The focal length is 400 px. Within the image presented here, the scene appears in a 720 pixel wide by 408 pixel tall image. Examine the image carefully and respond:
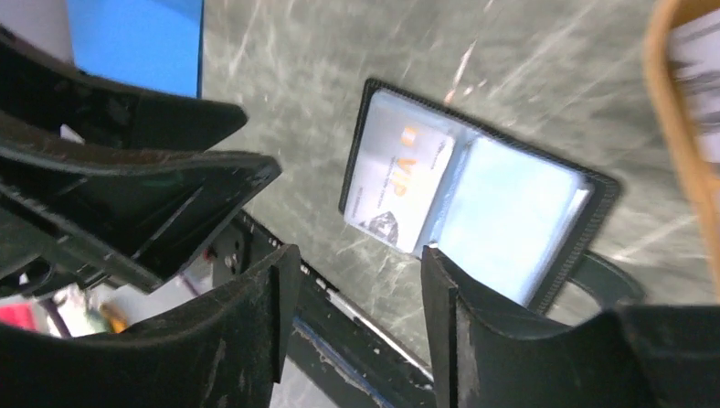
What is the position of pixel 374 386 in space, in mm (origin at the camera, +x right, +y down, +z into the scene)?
(13, 160, 345)

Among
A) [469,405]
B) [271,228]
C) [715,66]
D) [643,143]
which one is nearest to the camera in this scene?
[469,405]

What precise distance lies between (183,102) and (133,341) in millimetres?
186

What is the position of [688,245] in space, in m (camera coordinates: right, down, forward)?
(0.153, 0.019, 0.177)

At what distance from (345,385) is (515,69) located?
30.1 centimetres

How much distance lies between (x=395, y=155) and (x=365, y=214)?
50mm

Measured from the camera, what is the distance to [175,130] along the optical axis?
22.7 centimetres

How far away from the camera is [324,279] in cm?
34.8

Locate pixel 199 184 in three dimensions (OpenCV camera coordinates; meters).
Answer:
(-0.073, -0.009, 0.184)

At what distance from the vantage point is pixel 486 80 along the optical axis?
0.214 m

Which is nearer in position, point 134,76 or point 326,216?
point 326,216

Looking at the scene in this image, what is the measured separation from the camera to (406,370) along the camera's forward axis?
0.316m

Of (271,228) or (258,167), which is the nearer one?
(258,167)

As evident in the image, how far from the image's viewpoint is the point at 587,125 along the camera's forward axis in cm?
18.9

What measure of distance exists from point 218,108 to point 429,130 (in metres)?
0.123

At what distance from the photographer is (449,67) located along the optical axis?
225mm

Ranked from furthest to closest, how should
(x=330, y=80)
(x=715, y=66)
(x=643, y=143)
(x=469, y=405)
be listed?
1. (x=330, y=80)
2. (x=643, y=143)
3. (x=715, y=66)
4. (x=469, y=405)

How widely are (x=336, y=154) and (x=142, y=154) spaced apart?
0.151 meters

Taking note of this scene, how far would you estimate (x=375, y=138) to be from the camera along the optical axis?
253mm

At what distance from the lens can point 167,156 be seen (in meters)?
0.171

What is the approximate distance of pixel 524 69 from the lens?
0.200 m

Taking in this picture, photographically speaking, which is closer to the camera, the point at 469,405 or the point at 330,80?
the point at 469,405

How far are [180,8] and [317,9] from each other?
0.540 ft
